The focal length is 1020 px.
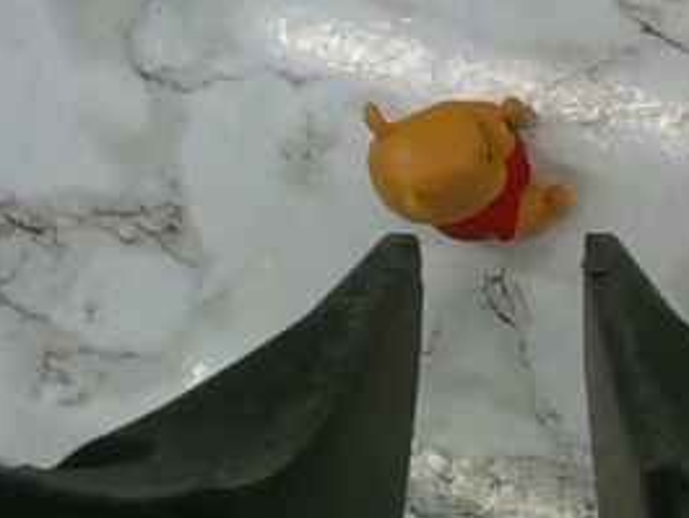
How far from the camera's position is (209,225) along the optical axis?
0.264 meters

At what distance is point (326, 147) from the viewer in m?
0.250

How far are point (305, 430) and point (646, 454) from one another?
27mm

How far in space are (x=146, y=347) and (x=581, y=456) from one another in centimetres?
11.2

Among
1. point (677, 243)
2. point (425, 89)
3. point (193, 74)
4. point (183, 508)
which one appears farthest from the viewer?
point (193, 74)

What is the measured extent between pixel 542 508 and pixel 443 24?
0.366ft

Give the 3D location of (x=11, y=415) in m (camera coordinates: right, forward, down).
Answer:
(-0.082, 0.286, 0.038)

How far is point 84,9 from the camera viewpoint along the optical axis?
28.4 centimetres

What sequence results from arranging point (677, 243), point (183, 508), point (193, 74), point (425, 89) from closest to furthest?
point (183, 508) < point (677, 243) < point (425, 89) < point (193, 74)

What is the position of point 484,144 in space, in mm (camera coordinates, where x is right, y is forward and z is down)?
(26, 191, -21)

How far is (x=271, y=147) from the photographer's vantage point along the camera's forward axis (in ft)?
0.843

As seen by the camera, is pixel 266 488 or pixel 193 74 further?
pixel 193 74

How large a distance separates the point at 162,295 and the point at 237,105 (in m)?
0.050

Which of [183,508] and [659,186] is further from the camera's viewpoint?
[659,186]

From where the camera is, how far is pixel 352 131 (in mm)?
248

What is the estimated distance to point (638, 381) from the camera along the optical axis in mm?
90

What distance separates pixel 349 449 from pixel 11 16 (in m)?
0.235

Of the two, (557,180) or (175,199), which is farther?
(175,199)

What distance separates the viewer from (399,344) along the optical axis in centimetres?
12.1

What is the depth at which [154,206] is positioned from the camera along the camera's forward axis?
10.66 inches

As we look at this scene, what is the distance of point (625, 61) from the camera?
21.9cm

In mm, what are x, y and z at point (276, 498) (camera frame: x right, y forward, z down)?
(-4, 71, 15)

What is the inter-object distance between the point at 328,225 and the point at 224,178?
31mm
